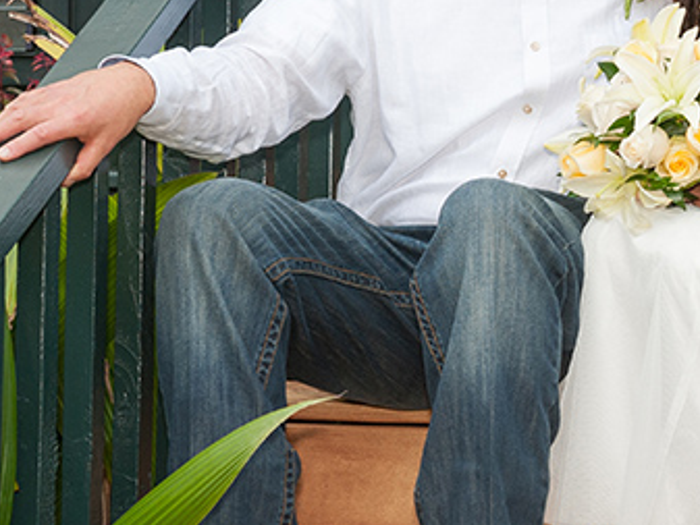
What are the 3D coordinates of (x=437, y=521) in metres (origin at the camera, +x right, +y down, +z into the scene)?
(0.10, 0.30, 2.04)

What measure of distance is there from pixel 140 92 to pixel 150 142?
0.50ft

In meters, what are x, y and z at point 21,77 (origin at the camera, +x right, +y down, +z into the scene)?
(-0.79, -0.45, 4.20)

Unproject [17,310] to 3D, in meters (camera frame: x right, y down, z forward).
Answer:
(-0.41, 0.06, 2.18)

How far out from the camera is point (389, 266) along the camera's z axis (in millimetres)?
2408

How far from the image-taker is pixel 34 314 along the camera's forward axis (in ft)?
7.23

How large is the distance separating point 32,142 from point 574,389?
755 millimetres

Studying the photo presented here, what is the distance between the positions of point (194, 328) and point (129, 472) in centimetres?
31

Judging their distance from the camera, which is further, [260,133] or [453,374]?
[260,133]

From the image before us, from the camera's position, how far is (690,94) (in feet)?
7.35

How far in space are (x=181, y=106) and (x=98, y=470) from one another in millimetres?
500

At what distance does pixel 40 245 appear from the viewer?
2.20 meters

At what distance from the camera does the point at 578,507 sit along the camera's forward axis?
222 centimetres

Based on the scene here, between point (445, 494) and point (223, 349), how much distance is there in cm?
34

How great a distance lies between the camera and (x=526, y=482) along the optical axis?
205 cm

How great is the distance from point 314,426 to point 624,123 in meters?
0.66

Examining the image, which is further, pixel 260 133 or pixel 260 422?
pixel 260 133

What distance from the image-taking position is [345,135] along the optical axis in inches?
123

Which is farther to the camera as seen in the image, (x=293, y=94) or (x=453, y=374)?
(x=293, y=94)

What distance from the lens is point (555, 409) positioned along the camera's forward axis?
212 cm

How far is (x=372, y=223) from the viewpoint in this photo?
261 cm
